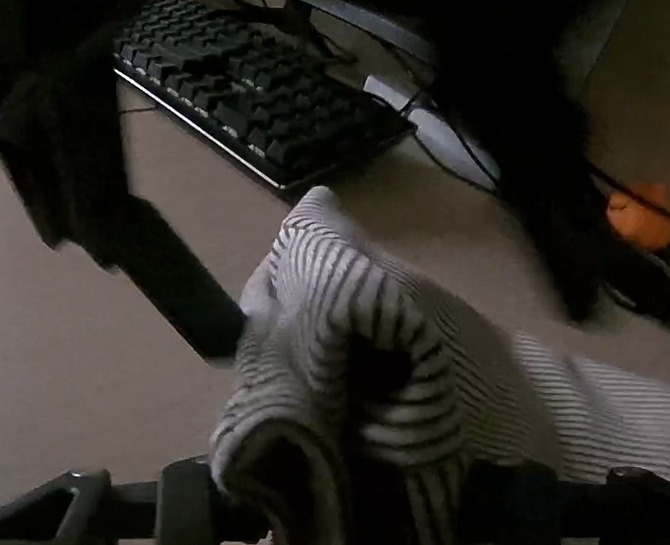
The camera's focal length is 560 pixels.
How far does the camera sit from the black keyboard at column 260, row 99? 35.6 cm
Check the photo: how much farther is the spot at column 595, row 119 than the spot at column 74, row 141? 30.1 cm
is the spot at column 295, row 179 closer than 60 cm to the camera yes
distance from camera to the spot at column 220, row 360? 15.1 cm
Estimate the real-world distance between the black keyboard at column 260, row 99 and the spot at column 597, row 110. 27.2 cm
